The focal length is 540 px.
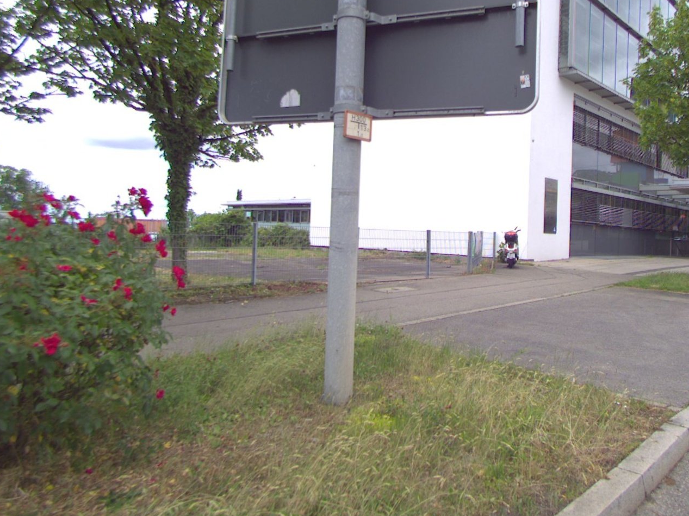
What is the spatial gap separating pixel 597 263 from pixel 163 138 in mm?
13913

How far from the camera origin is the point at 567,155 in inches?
794

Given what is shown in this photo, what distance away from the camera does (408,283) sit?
11631 mm

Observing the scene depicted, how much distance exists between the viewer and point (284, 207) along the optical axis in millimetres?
57574

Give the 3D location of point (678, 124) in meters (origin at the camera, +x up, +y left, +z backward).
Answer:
(3.02, -7.86, -11.89)

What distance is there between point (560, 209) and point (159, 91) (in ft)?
51.1

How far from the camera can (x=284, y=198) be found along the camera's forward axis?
2267 inches

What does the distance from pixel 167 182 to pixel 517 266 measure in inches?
409

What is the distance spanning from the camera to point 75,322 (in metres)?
7.22

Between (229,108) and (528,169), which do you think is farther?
(528,169)

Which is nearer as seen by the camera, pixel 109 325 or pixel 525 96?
pixel 525 96

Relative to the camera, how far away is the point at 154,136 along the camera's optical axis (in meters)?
10.2

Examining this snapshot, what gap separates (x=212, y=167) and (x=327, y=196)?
1653 cm

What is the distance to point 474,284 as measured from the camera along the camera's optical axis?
1171 centimetres

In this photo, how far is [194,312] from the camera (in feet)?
26.1

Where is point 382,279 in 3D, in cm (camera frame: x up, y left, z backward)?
(-47, -86, -1199)

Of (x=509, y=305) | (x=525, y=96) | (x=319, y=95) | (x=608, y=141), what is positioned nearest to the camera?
(x=525, y=96)

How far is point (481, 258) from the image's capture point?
60.2 feet

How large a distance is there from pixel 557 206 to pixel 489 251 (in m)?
3.06

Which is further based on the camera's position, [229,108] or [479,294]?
[479,294]

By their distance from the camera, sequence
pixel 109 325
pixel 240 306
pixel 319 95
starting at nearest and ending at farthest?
pixel 319 95 → pixel 109 325 → pixel 240 306

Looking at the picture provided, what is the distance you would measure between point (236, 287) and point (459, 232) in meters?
13.2

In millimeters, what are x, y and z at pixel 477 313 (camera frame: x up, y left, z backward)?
(-832, -2071, -8322)
